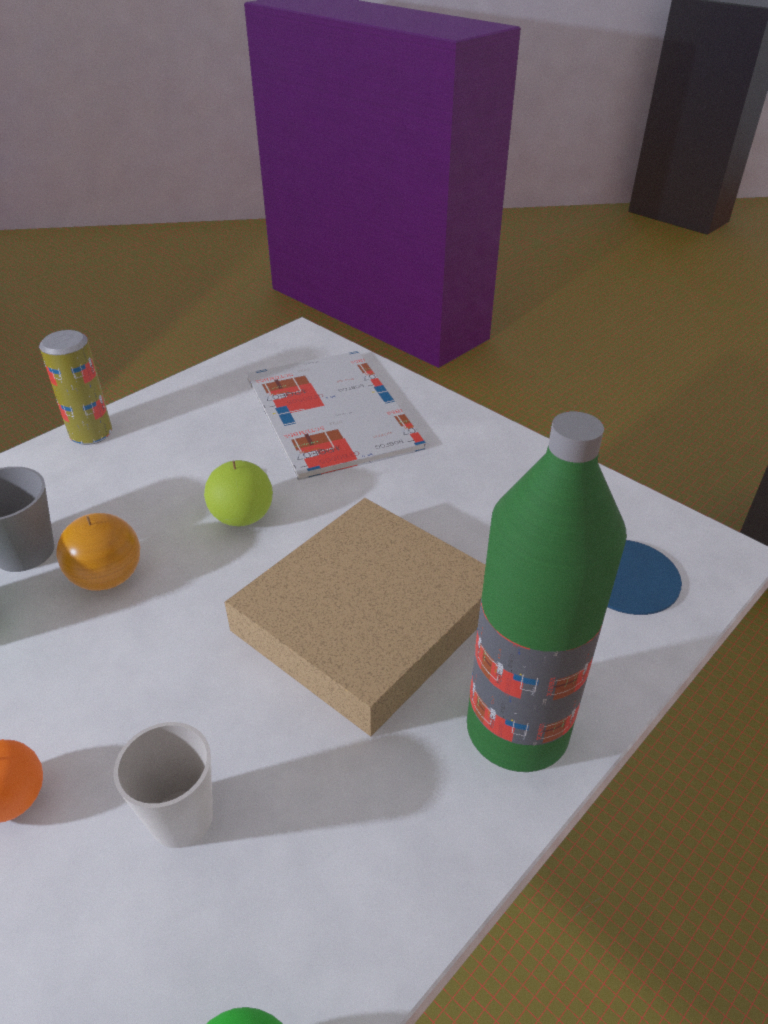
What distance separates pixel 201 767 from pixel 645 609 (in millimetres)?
440

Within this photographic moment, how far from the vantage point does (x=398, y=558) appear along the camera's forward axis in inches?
29.80

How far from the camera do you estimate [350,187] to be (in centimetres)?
225.4

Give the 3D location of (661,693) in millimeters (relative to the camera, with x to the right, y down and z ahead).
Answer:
(246, 161, 689)

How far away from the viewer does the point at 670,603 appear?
764 mm

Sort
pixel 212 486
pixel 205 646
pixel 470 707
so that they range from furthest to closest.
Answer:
pixel 212 486 → pixel 205 646 → pixel 470 707

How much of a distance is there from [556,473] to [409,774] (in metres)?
0.298

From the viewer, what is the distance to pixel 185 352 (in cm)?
243.6

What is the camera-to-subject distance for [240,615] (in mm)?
707

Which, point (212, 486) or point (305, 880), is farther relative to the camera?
point (212, 486)

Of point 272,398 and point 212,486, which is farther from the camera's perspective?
point 272,398

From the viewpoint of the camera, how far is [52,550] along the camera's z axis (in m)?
0.822

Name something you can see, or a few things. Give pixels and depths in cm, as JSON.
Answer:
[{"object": "bottle", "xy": [544, 600], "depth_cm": 49.8}, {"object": "cup", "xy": [165, 777], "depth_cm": 60.0}]

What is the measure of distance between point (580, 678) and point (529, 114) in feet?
10.228

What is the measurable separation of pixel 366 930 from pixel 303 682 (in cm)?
21.3

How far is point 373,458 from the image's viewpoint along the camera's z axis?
0.940 metres

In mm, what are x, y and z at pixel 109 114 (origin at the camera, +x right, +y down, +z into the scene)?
(-1043, -1511, 2953)

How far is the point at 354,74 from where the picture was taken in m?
2.045
